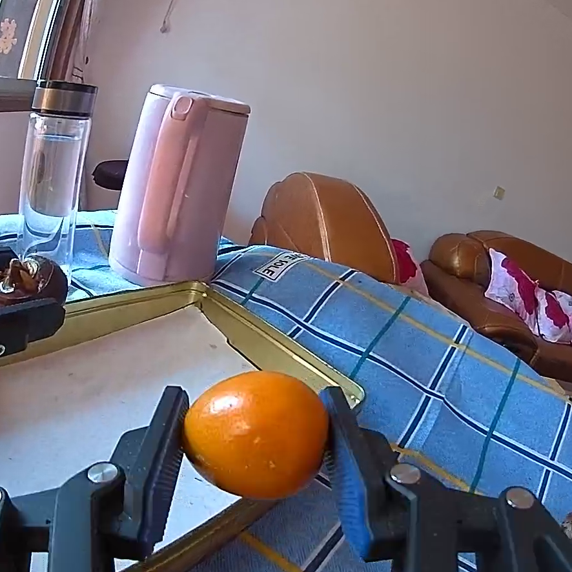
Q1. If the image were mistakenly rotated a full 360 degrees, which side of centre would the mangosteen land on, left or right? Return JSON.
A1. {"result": "left"}

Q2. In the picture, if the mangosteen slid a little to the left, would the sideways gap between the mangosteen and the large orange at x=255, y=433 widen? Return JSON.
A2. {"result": "yes"}

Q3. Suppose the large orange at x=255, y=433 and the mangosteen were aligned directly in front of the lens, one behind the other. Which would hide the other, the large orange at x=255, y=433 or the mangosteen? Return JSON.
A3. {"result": "the large orange"}

